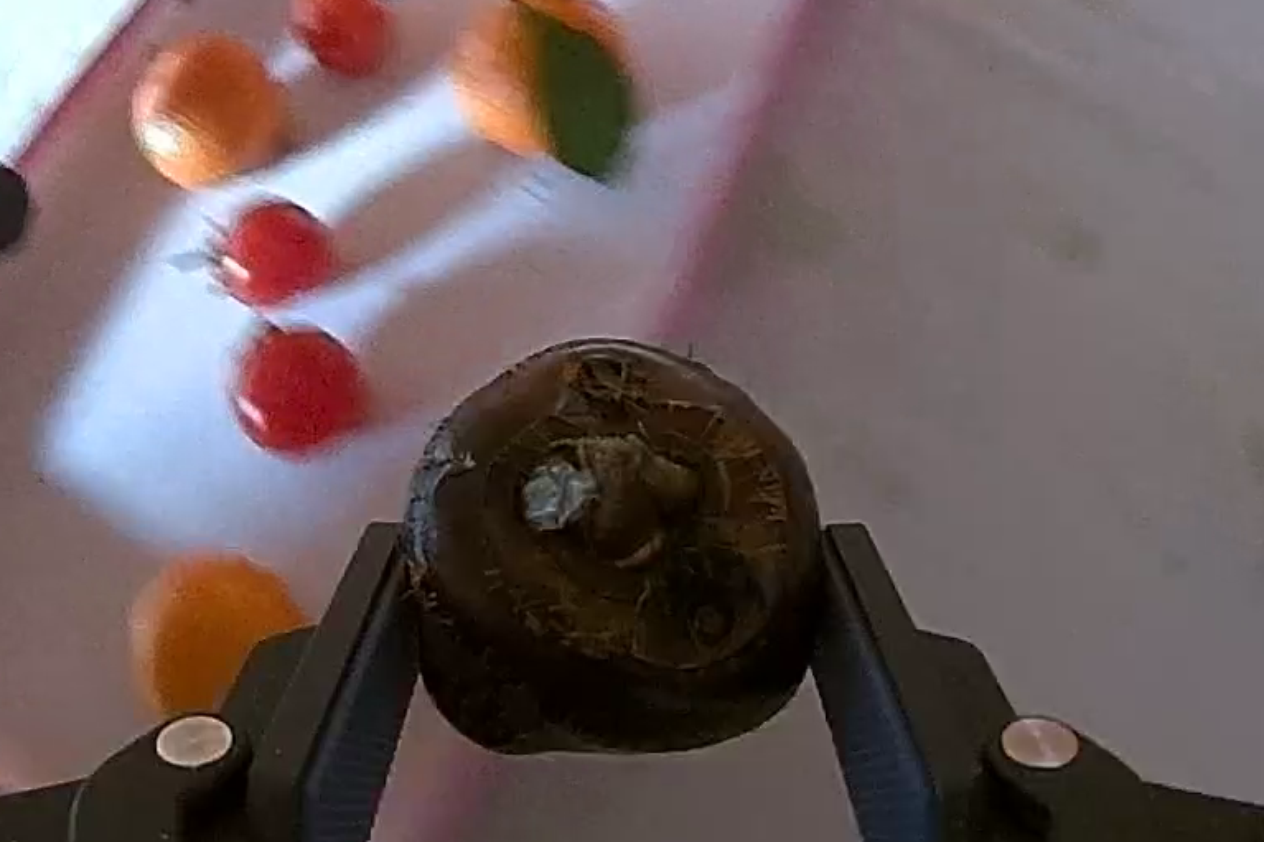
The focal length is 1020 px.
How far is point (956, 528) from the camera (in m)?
0.186
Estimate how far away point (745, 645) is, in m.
0.099
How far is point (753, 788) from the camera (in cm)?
16.5
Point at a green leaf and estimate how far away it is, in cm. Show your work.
Pixel: (584, 89)
Edge pixels: (573, 27), (601, 178)
Apparent span = √((601 - 573)² + (178 - 27)²) = 154 px
True span ≈ 3.5 cm
Depth = focal length · true span / apparent span = 1020 · 3.5 / 154 = 23.2 cm
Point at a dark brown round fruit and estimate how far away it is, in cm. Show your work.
Pixel: (612, 528)
Edge pixels: (406, 550), (818, 541)
Apparent span = √((818 - 406)² + (550 - 541)²) = 412 px
True span ≈ 4.5 cm
Depth = focal length · true span / apparent span = 1020 · 4.5 / 412 = 11.1 cm
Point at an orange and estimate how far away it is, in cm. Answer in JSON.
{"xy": [200, 618], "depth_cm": 16.4}
